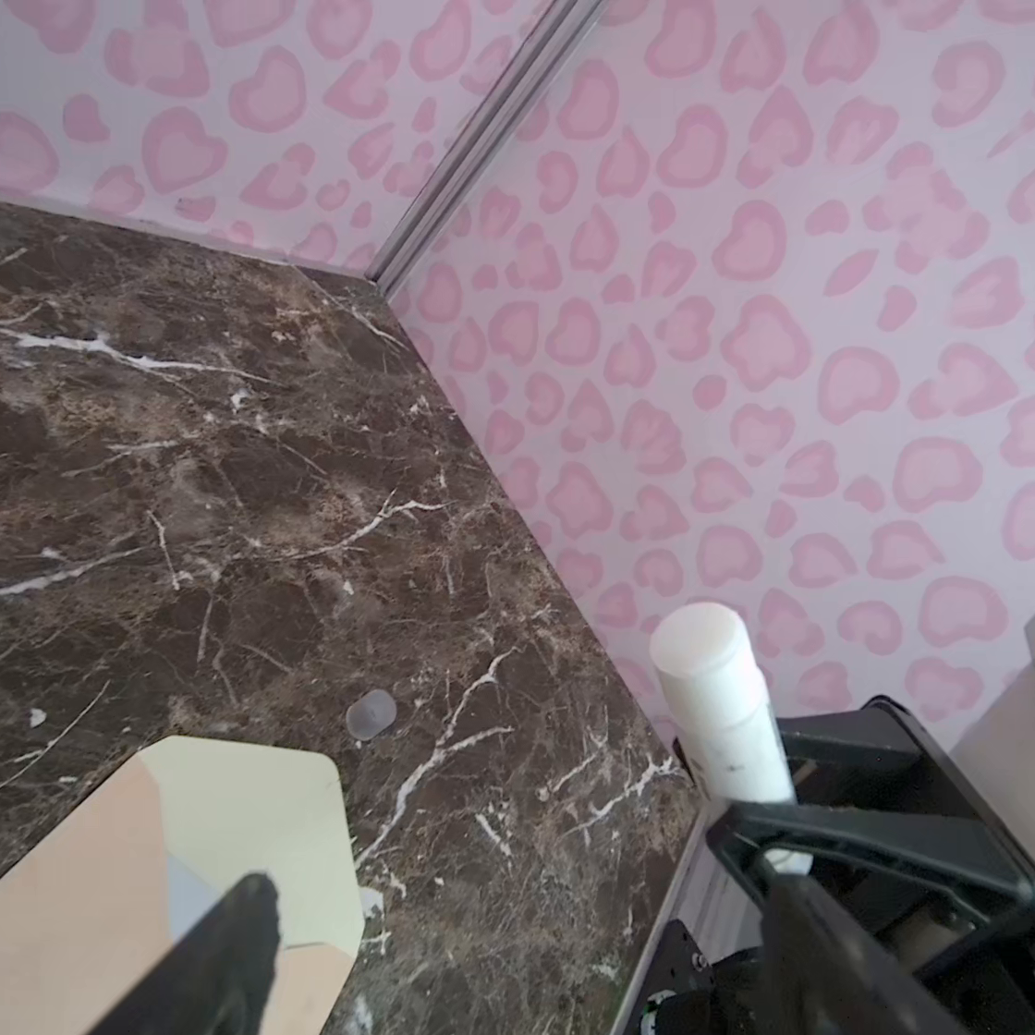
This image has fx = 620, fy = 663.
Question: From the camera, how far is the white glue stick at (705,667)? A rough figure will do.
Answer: I'd estimate 14 cm.

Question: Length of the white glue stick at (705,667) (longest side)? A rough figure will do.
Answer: close to 5 cm

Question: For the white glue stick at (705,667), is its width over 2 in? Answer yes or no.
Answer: no

